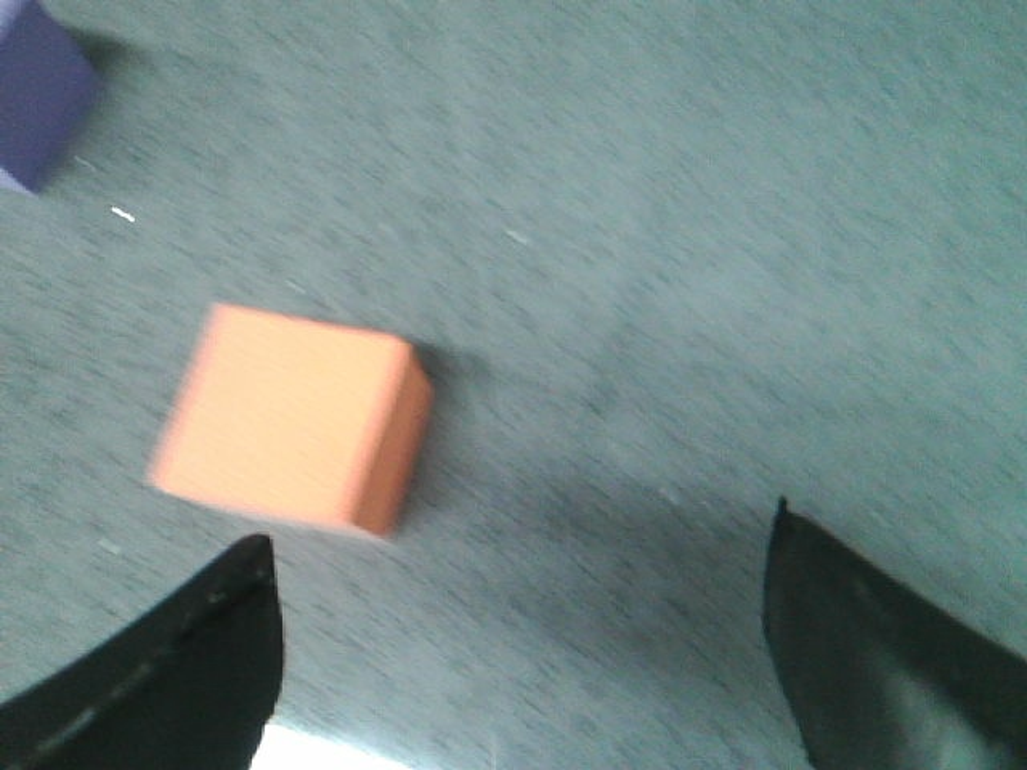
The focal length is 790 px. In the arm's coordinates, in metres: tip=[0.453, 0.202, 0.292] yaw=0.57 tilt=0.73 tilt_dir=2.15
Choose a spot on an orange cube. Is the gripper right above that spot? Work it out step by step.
Orange cube: pixel (297, 424)
Going straight down, the gripper lands at: (534, 634)
Error right in the picture ≈ -0.069 m
Error up in the picture ≈ 0.057 m
Picture right, in the arm's axes = (cos(yaw), sin(yaw)) = (cos(0.57), sin(0.57)) = (0.842, 0.540)
Picture up, in the arm's axes = (-sin(yaw), cos(yaw)) = (-0.540, 0.842)
Move = error right * picture right + error up * picture up = -0.069 * (0.842, 0.540) + 0.057 * (-0.540, 0.842) = (-0.089, 0.011) m
New position = tip + move = (0.453, 0.202) + (-0.089, 0.011) = (0.364, 0.213) m
Distance to move = sqrt((-0.089)^2 + 0.011^2) = 0.090 m
Lined up (within 0.02 m)? 0.090 >= 0.02, so no
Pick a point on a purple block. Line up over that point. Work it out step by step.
Purple block: pixel (48, 81)
Going straight down, the gripper lands at: (534, 634)
Error right in the picture ≈ -0.187 m
Error up in the picture ≈ 0.210 m
Picture right, in the arm's axes = (cos(yaw), sin(yaw)) = (cos(0.57), sin(0.57)) = (0.842, 0.540)
Picture up, in the arm's axes = (-sin(yaw), cos(yaw)) = (-0.540, 0.842)
Move = error right * picture right + error up * picture up = -0.187 * (0.842, 0.540) + 0.210 * (-0.540, 0.842) = (-0.271, 0.076) m
New position = tip + move = (0.453, 0.202) + (-0.271, 0.076) = (0.182, 0.278) m
Distance to move = sqrt((-0.271)^2 + 0.076^2) = 0.281 m
Already lined up (within 0.02 m)? 0.281 >= 0.02, so no
